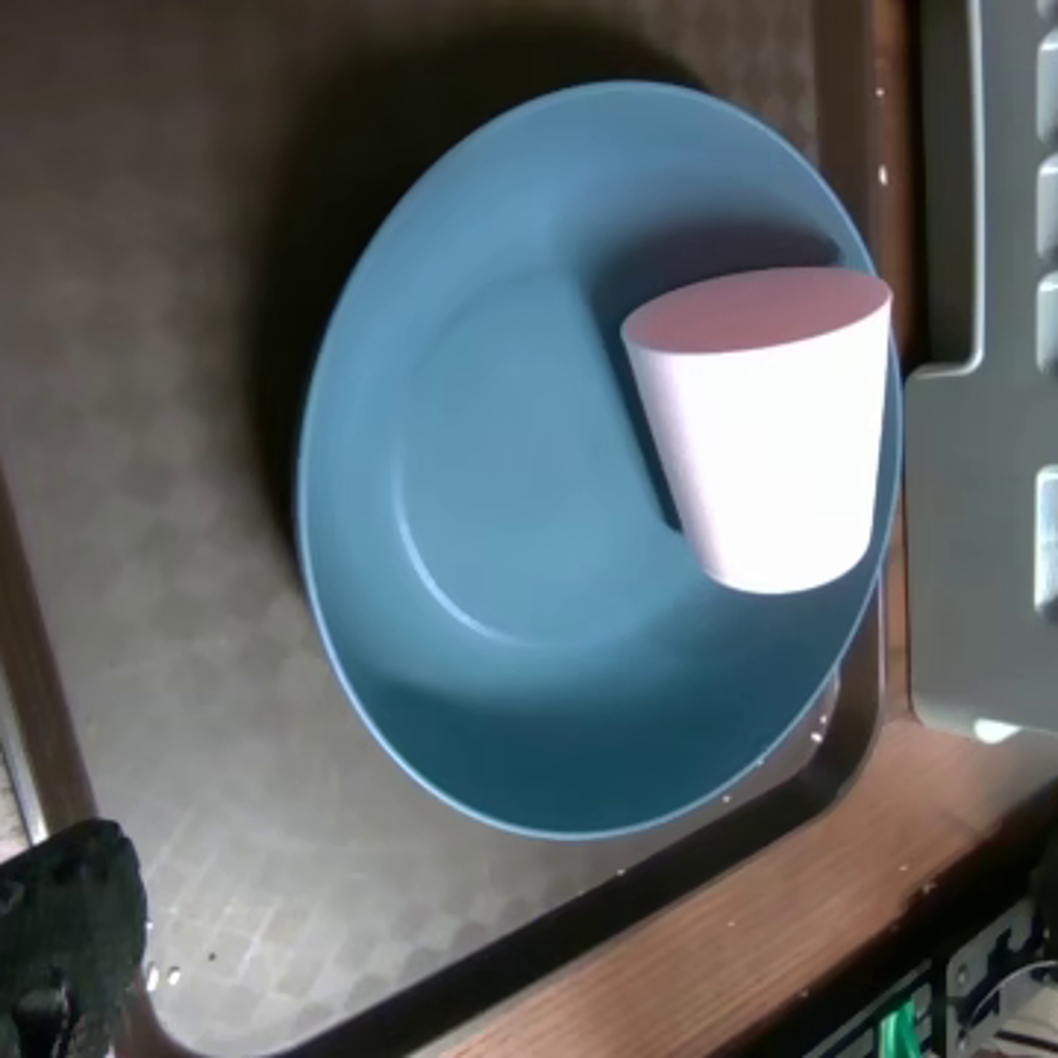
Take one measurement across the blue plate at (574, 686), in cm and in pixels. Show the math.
Actual size ≈ 19.6 cm
Edges: (598, 86), (598, 836)
Size in the image = 836 - 86 = 750 px
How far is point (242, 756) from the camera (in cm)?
25.2
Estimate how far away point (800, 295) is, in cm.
27.2
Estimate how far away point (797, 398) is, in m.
0.254
